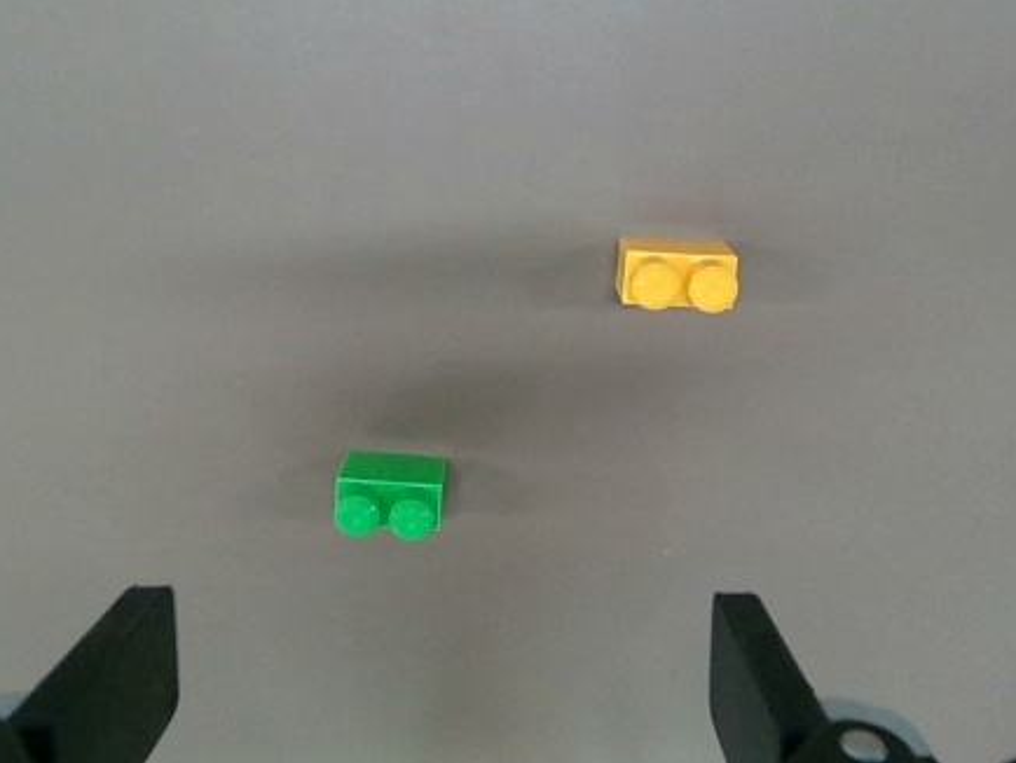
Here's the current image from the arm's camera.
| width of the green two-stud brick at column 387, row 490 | 63 millimetres |
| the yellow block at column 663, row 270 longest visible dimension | 64 millimetres |
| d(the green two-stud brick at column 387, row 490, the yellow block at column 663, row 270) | 205 millimetres |
